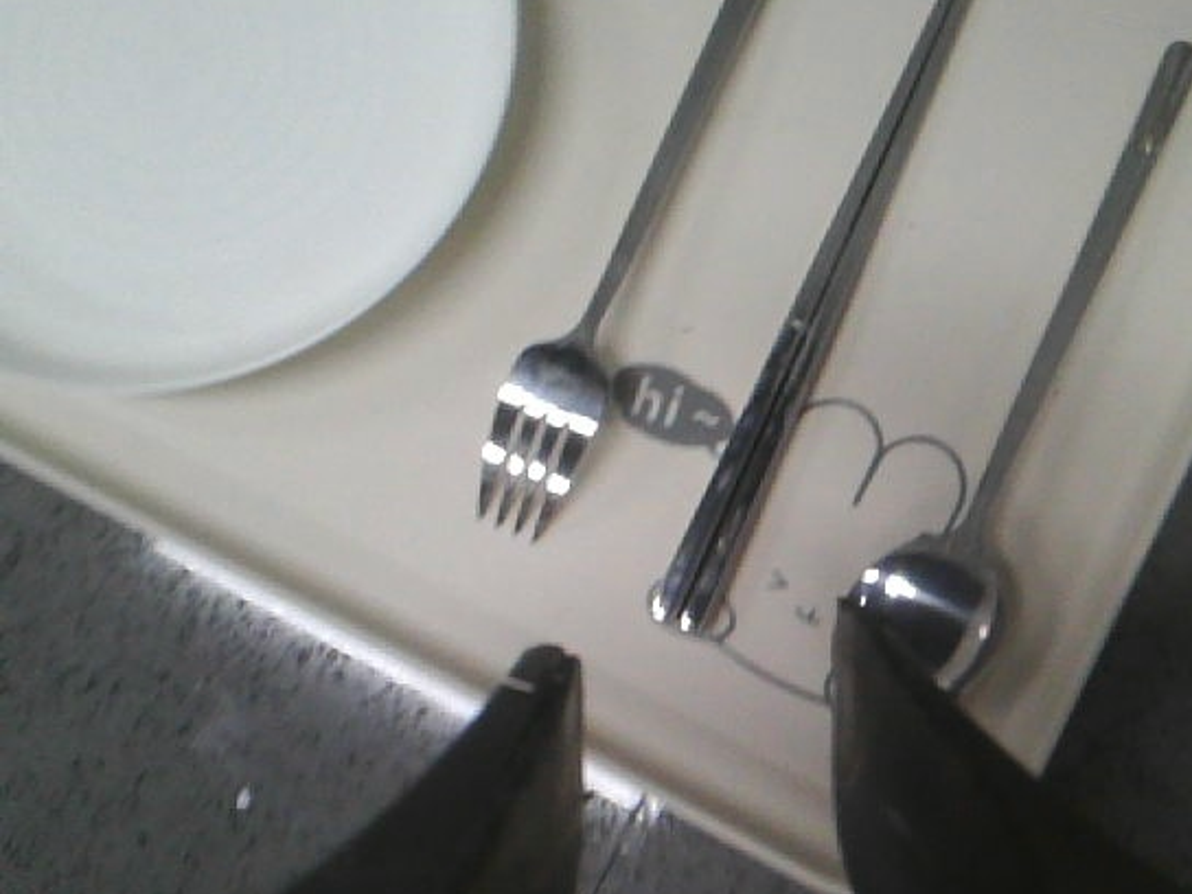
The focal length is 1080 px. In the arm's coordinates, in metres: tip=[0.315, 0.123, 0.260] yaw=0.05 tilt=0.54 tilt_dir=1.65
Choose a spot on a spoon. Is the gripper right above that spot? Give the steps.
Spoon: at (936, 590)
Where the gripper would land: (729, 668)
Error right in the image ≈ 0.048 m
Error up in the image ≈ 0.017 m
Image right, in the arm's axes = (cos(yaw), sin(yaw)) = (cos(0.05), sin(0.05)) = (0.999, 0.050)
Image up, in the arm's axes = (-sin(yaw), cos(yaw)) = (-0.050, 0.999)
Move = error right × image right + error up × image up = 0.048 × (0.999, 0.050) + 0.017 × (-0.050, 0.999) = (0.047, 0.019) m
Goal = tip + move = (0.315, 0.123) + (0.047, 0.019) = (0.362, 0.142) m
Distance to move = √(0.047² + 0.019²) = 0.051 m
Lined up (within 0.02 m)? 0.051 ≥ 0.02, so no
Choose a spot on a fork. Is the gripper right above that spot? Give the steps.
Fork: at (553, 395)
Where the gripper would land: (729, 668)
Error right in the image ≈ -0.041 m
Error up in the image ≈ 0.065 m
Image right, in the arm's axes = (cos(yaw), sin(yaw)) = (cos(0.05), sin(0.05)) = (0.999, 0.050)
Image up, in the arm's axes = (-sin(yaw), cos(yaw)) = (-0.050, 0.999)
Move = error right × image right + error up × image up = -0.041 × (0.999, 0.050) + 0.065 × (-0.050, 0.999) = (-0.044, 0.063) m
Goal = tip + move = (0.315, 0.123) + (-0.044, 0.063) = (0.271, 0.186) m
Distance to move = √((-0.044)² + 0.063²) = 0.077 m
Lined up (within 0.02 m)? 0.077 ≥ 0.02, so no
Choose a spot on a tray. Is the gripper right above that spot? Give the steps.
Tray: at (318, 476)
Where the gripper would land: (729, 668)
Error right in the image ≈ -0.100 m
Error up in the image ≈ 0.048 m
Image right, in the arm's axes = (cos(yaw), sin(yaw)) = (cos(0.05), sin(0.05)) = (0.999, 0.050)
Image up, in the arm's axes = (-sin(yaw), cos(yaw)) = (-0.050, 0.999)
Move = error right × image right + error up × image up = -0.100 × (0.999, 0.050) + 0.048 × (-0.050, 0.999) = (-0.102, 0.043) m
Goal = tip + move = (0.315, 0.123) + (-0.102, 0.043) = (0.213, 0.166) m
Distance to move = √((-0.102)² + 0.043²) = 0.111 m
Lined up (within 0.02 m)? 0.111 ≥ 0.02, so no
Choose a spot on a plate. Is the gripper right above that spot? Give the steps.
Plate: at (250, 115)
Where the gripper would land: (729, 668)
Error right in the image ≈ -0.118 m
Error up in the image ≈ 0.141 m
Image right, in the arm's axes = (cos(yaw), sin(yaw)) = (cos(0.05), sin(0.05)) = (0.999, 0.050)
Image up, in the arm's axes = (-sin(yaw), cos(yaw)) = (-0.050, 0.999)
Move = error right × image right + error up × image up = -0.118 × (0.999, 0.050) + 0.141 × (-0.050, 0.999) = (-0.125, 0.135) m
Goal = tip + move = (0.315, 0.123) + (-0.125, 0.135) = (0.190, 0.258) m
Distance to move = √((-0.125)² + 0.135²) = 0.184 m
Lined up (within 0.02 m)? 0.184 ≥ 0.02, so no
